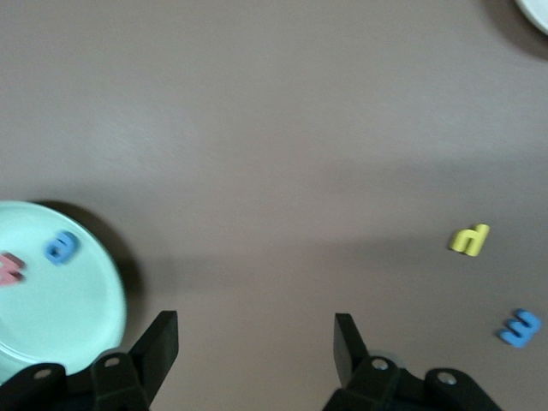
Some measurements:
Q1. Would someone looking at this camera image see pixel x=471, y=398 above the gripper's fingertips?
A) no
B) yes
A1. A) no

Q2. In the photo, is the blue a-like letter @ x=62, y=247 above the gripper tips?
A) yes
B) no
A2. A) yes

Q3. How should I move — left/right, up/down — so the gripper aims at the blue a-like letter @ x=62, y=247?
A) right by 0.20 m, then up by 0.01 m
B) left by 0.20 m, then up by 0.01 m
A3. B) left by 0.20 m, then up by 0.01 m

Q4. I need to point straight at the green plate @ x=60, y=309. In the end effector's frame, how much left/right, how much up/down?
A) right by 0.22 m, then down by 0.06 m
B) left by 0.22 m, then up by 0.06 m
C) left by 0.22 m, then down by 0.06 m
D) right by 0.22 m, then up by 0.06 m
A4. C) left by 0.22 m, then down by 0.06 m

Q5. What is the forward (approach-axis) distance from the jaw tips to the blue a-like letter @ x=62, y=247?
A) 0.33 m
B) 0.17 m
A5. B) 0.17 m

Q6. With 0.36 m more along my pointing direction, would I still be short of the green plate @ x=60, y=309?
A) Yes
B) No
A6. B) No

